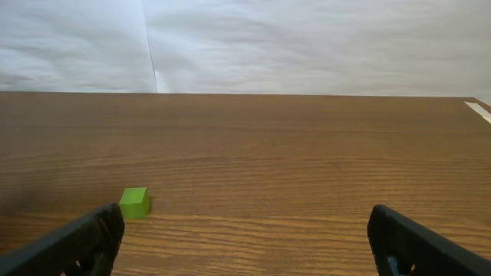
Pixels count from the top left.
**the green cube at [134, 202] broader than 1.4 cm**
Yes.

